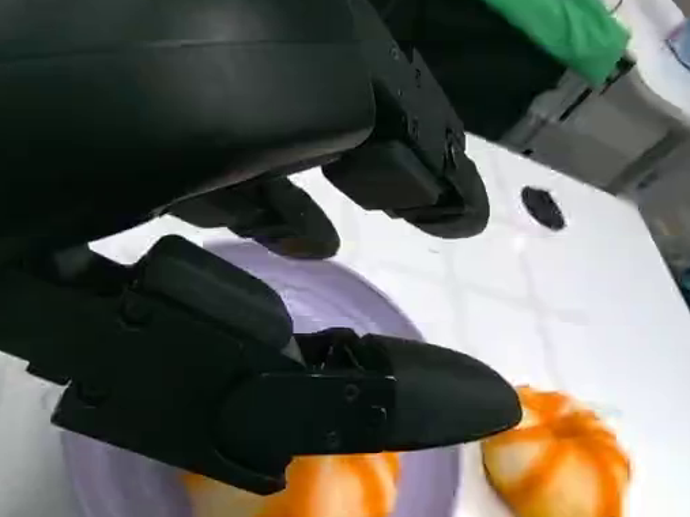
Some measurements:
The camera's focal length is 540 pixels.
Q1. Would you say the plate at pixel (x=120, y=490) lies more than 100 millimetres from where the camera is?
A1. Yes.

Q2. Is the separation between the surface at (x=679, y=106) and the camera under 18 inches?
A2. No.

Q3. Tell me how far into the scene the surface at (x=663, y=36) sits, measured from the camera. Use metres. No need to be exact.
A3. About 0.96 metres.

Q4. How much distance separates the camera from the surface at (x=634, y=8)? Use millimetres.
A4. About 977 millimetres.

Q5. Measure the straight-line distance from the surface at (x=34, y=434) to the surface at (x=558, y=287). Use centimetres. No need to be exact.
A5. About 40 centimetres.

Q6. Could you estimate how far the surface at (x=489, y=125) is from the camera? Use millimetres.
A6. About 777 millimetres.

